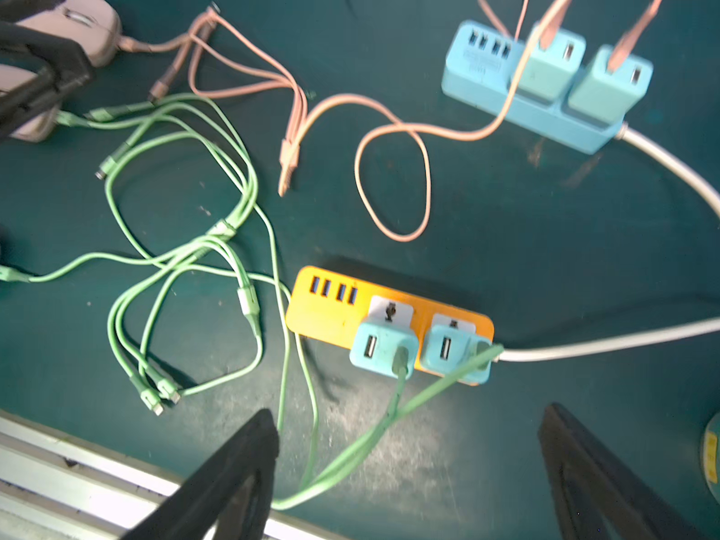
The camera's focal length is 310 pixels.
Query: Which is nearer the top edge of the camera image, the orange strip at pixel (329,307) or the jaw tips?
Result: the orange strip at pixel (329,307)
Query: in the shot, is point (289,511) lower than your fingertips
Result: yes
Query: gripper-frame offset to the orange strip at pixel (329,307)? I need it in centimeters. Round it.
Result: left by 6 centimetres, then down by 5 centimetres, then forward by 13 centimetres
